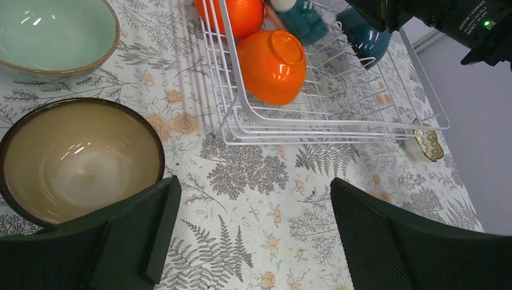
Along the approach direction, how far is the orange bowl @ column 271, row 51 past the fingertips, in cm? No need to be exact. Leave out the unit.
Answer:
23
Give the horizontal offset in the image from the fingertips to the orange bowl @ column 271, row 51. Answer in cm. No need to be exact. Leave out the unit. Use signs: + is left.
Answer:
-2
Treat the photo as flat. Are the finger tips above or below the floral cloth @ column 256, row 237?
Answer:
above
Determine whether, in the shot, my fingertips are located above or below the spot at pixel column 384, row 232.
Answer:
above
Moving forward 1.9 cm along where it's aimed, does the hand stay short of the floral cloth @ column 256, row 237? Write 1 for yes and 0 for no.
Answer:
1
